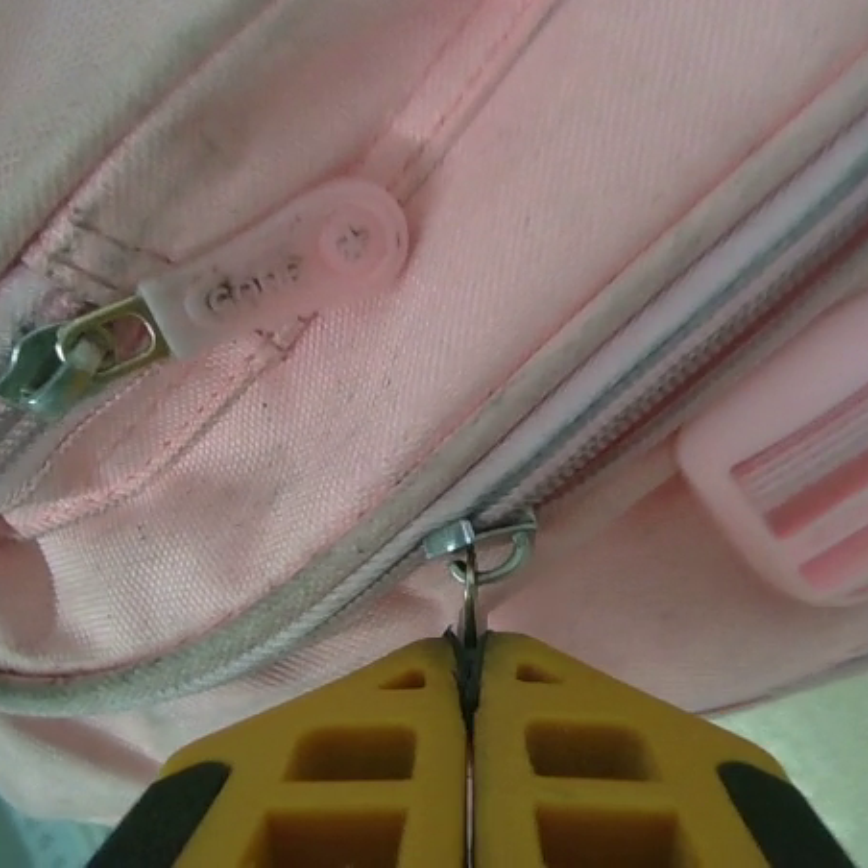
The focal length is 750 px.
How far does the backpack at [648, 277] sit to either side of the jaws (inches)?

Right: 0.7 in

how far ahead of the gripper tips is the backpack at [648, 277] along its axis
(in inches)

0.5 in

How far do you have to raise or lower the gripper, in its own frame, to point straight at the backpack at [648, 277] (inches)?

Up: 1.9 in

